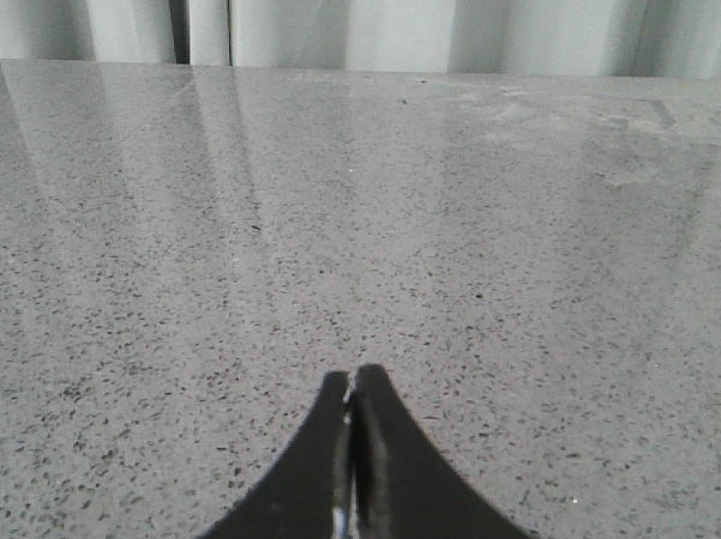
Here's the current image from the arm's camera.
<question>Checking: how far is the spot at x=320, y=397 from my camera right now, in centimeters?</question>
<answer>10.0 cm.</answer>
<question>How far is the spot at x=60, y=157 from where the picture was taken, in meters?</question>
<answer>0.398 m.</answer>
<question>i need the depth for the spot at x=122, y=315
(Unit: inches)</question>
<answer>9.8 in.</answer>
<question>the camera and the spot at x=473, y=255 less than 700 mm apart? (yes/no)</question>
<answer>Yes.</answer>
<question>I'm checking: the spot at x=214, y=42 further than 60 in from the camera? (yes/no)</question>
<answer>No.</answer>
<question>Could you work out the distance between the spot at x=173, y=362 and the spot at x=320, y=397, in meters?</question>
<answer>0.142 m.</answer>
